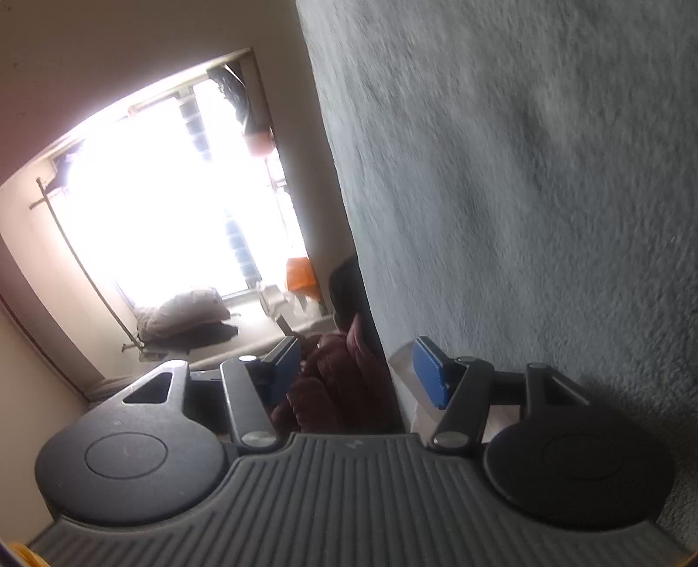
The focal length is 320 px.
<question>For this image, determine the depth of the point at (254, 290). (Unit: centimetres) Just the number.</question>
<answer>235.2</answer>
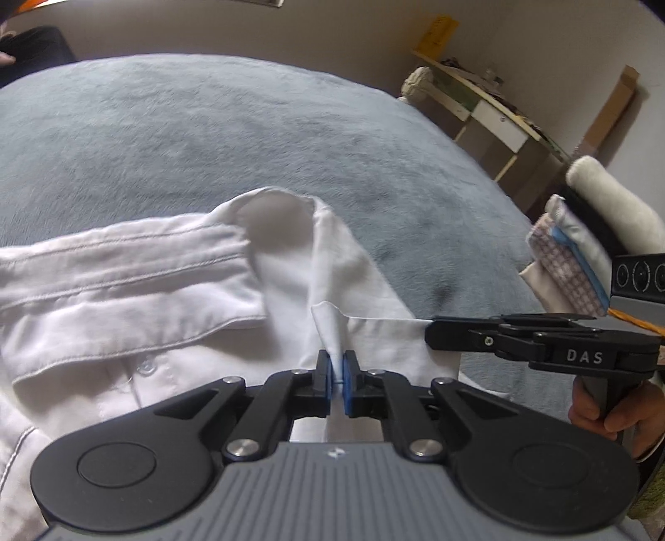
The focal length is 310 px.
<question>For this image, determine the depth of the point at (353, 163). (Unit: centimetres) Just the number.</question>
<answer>37.4</answer>
